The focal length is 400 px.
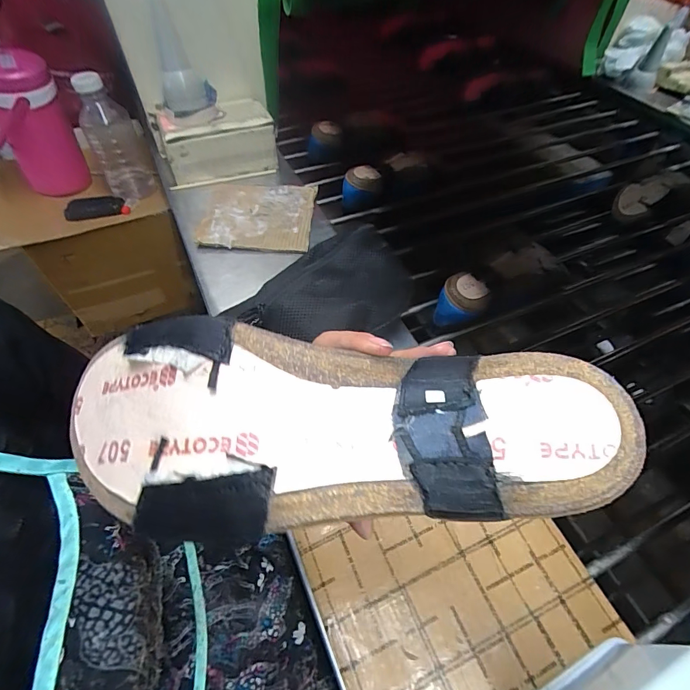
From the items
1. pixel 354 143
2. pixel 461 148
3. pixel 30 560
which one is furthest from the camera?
pixel 461 148

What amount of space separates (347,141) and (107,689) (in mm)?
867

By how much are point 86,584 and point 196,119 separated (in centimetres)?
70.4

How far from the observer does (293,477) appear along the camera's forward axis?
0.146m

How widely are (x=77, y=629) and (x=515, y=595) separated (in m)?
0.330

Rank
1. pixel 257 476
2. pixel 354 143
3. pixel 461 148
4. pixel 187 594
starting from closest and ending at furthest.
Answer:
pixel 257 476
pixel 187 594
pixel 354 143
pixel 461 148

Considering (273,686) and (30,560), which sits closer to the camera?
(30,560)

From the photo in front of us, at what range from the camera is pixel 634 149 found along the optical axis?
99.0 centimetres

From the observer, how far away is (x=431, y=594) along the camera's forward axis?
34.7 centimetres

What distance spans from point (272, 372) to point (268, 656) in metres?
0.341

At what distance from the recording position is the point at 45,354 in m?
0.253

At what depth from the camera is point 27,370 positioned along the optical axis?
0.722 feet

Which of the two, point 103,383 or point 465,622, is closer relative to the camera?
point 103,383

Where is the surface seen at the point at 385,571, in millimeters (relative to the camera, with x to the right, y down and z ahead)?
(36, 204, 357)

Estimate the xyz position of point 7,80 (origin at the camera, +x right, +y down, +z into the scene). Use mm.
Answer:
(-587, -461, 690)

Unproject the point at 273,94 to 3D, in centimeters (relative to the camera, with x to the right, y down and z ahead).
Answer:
(-16.1, -56.3, 89.0)

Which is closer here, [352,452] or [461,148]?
[352,452]

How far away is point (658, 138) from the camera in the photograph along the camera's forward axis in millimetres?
989

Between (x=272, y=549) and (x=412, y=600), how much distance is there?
0.162 metres

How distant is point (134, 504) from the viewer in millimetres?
156

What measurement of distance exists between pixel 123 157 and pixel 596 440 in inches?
37.84

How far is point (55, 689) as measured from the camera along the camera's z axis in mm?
180

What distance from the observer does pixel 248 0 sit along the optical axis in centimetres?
66.1
